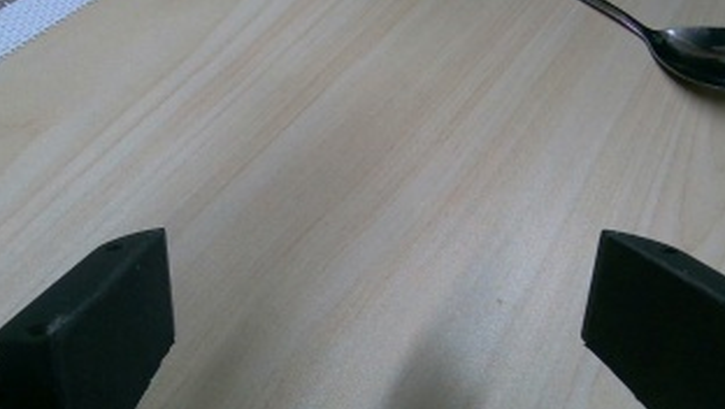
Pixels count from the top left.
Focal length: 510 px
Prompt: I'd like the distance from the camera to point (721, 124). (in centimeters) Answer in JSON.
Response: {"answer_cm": 19.0}

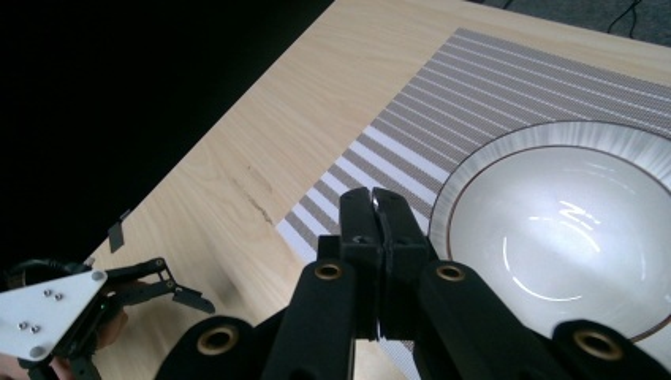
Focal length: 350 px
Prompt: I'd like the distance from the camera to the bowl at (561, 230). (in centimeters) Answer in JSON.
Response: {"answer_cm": 23.0}

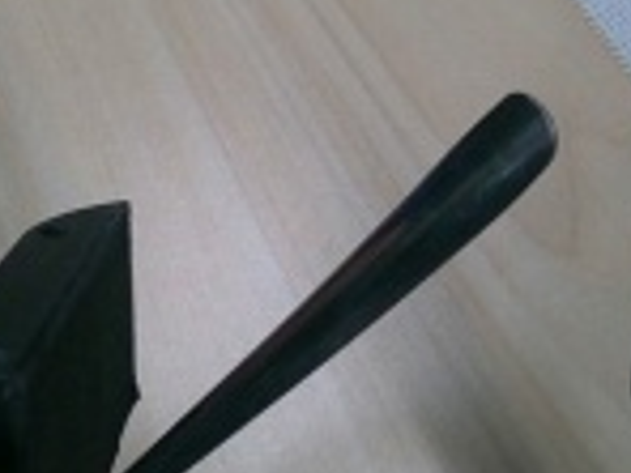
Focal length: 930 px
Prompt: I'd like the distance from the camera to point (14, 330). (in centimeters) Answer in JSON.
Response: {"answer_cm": 7.5}

